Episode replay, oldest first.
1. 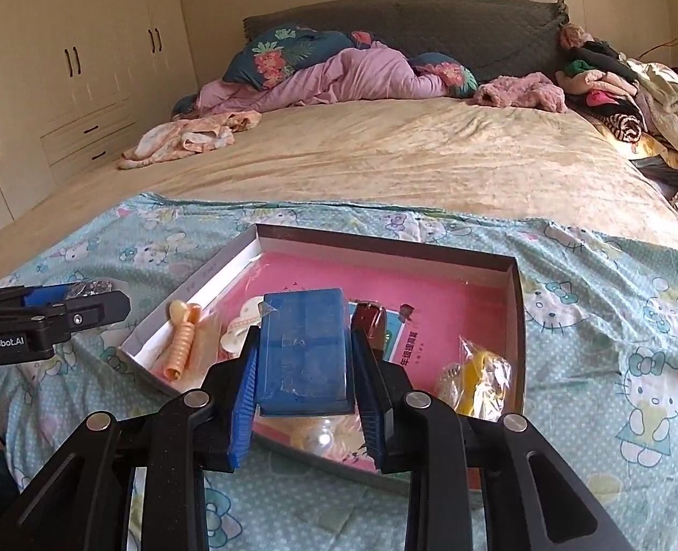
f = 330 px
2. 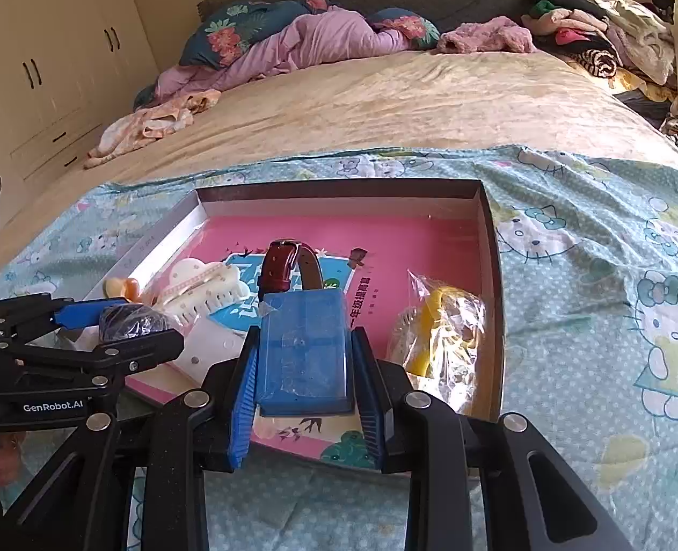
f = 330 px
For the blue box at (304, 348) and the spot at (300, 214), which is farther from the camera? the spot at (300, 214)
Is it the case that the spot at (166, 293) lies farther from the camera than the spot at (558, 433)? yes
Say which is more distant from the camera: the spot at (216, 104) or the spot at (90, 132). the spot at (90, 132)
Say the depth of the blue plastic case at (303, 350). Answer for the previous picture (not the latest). approximately 10 cm
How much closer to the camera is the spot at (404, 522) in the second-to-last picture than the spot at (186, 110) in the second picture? 73 cm
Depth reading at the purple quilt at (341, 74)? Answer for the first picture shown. approximately 127 cm
